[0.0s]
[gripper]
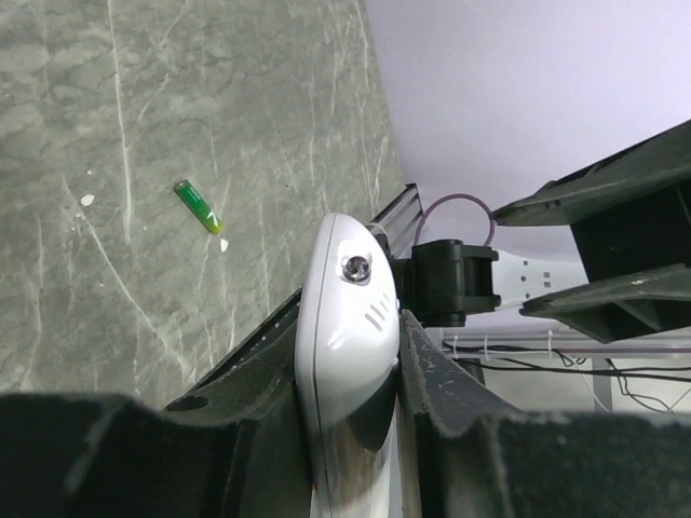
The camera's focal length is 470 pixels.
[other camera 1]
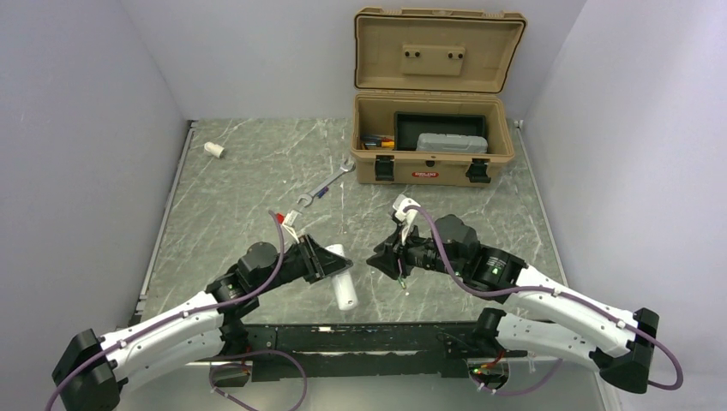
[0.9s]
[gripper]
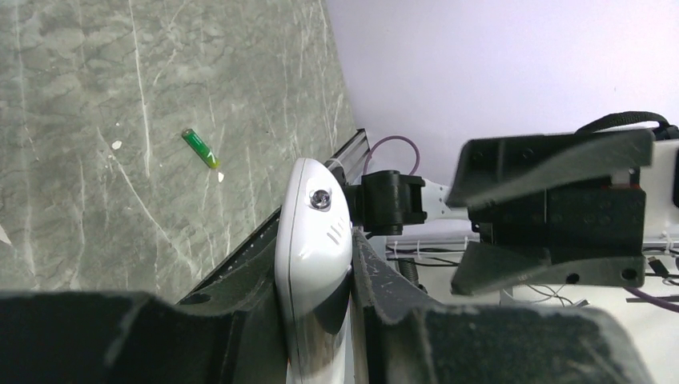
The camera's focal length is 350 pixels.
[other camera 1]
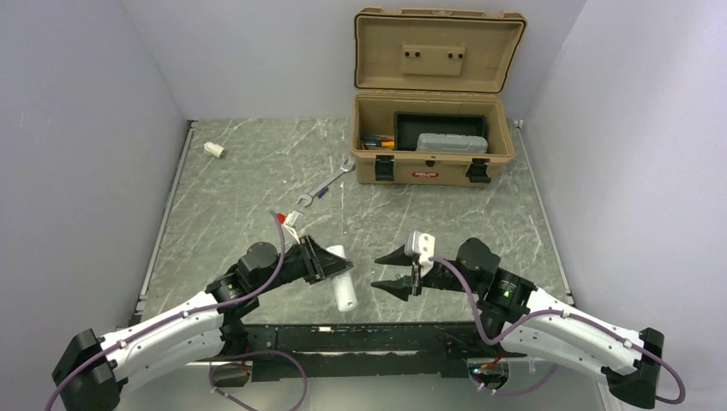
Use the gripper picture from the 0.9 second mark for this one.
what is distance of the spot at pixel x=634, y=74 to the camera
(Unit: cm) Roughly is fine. 58 cm
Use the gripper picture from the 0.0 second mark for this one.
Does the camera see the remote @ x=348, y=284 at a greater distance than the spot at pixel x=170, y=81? no
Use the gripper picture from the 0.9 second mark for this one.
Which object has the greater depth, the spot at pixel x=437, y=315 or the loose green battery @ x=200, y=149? the loose green battery @ x=200, y=149
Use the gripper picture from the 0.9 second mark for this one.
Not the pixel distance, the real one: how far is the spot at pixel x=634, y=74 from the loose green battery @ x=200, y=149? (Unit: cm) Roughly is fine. 70 cm
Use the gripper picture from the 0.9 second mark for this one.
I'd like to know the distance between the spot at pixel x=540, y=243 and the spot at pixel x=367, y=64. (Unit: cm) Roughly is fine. 55 cm
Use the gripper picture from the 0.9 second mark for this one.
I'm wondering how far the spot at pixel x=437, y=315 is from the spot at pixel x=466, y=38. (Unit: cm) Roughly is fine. 69 cm
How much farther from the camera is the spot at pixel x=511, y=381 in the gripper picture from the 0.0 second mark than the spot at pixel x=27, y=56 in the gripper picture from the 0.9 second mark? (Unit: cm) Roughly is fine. 70 cm
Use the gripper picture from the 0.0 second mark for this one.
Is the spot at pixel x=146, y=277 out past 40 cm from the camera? no
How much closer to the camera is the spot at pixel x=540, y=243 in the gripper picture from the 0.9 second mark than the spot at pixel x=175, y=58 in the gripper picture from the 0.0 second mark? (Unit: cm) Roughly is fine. 9 cm
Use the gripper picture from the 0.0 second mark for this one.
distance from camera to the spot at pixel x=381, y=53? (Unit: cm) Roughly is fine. 69 cm
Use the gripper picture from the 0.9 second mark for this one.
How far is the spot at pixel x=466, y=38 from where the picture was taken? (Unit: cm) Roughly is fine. 62 cm
